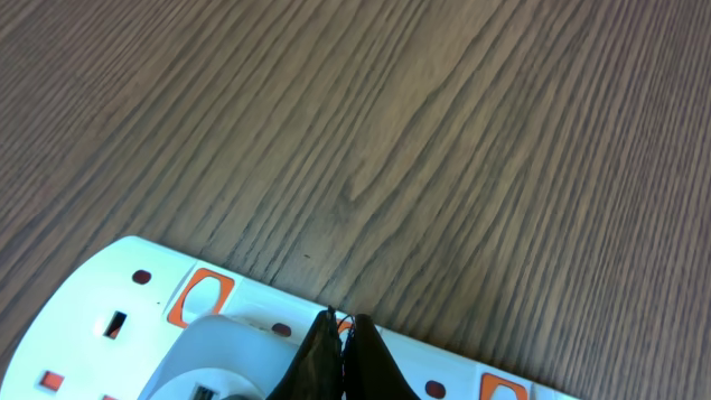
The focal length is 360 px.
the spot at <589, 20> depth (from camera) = 7.7 in
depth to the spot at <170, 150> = 6.8 in
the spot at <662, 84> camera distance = 7.2 in
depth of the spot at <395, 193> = 6.5 in
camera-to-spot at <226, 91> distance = 7.2 in
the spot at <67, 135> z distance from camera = 6.9 in
